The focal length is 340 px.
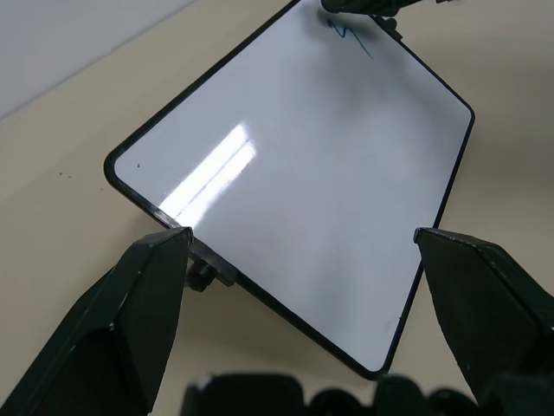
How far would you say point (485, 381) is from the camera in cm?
7.1

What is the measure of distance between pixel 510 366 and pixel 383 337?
15.2 centimetres

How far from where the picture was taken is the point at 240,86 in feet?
0.714

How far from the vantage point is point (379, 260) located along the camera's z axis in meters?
0.224

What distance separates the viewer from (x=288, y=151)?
0.219 meters

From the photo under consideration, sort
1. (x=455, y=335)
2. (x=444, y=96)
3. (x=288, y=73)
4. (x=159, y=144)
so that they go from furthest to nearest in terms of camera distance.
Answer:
(x=444, y=96) → (x=288, y=73) → (x=159, y=144) → (x=455, y=335)

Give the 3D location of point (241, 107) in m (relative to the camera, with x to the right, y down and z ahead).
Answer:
(-0.024, -0.065, 0.213)

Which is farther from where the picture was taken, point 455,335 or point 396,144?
point 396,144

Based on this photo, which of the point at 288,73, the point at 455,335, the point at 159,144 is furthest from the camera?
the point at 288,73

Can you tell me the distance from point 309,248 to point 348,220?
0.036m

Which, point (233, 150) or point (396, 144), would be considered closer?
point (233, 150)

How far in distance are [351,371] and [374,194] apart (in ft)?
0.381

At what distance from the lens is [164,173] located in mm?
181

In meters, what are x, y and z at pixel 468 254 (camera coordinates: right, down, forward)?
(0.043, 0.010, 0.077)

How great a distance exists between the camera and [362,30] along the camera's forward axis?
29.1 centimetres

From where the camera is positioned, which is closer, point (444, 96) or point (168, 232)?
point (168, 232)

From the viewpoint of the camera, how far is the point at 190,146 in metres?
0.191

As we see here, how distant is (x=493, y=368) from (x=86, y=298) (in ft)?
0.265

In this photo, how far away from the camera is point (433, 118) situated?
0.294 m

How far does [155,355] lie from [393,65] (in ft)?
0.985

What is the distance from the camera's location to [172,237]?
8.8 centimetres

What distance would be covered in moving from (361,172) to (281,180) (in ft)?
0.211

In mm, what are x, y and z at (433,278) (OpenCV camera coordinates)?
(43, 19, 95)
